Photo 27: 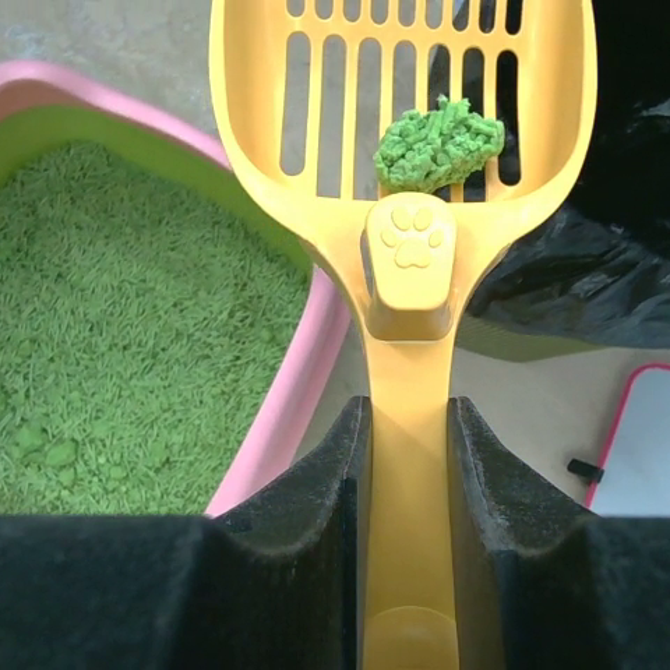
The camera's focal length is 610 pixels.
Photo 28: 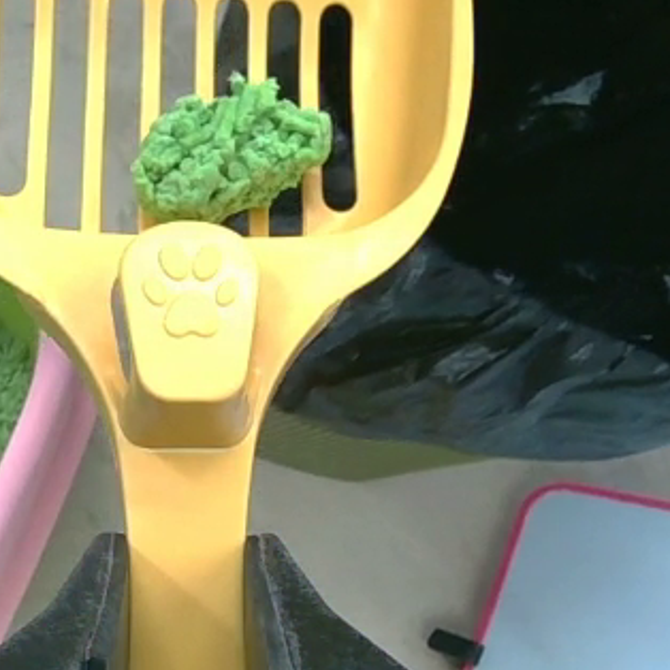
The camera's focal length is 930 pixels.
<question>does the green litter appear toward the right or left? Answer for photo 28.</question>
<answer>left</answer>
